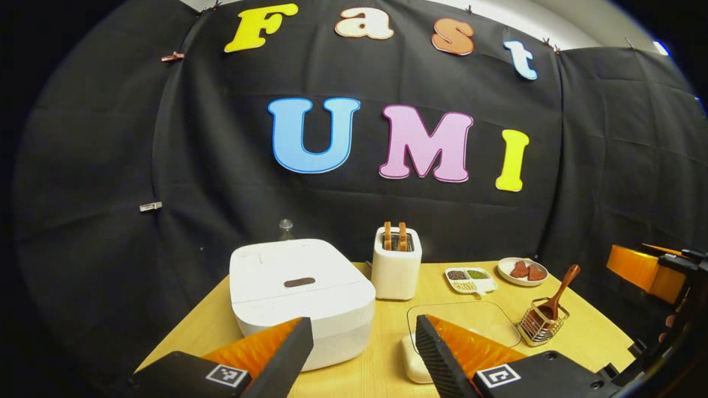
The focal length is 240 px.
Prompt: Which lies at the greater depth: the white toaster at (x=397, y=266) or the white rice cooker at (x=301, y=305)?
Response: the white toaster

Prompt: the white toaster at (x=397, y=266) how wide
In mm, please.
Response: about 122 millimetres

